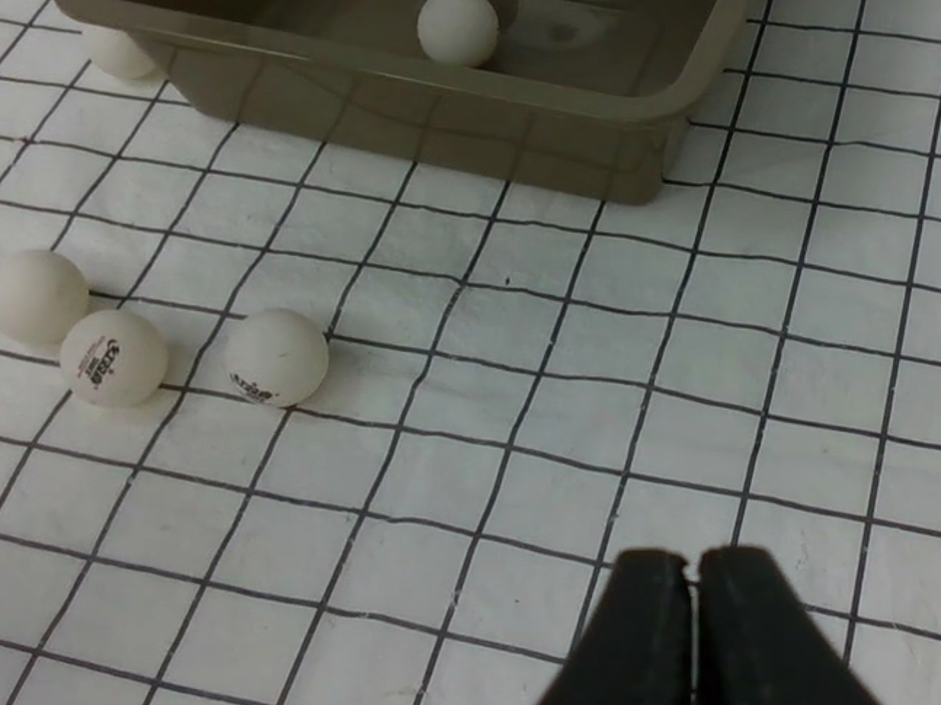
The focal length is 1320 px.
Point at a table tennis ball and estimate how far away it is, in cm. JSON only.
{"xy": [114, 352], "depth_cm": 53.4}
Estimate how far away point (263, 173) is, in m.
0.630
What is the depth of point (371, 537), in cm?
50.4
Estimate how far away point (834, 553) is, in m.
0.490
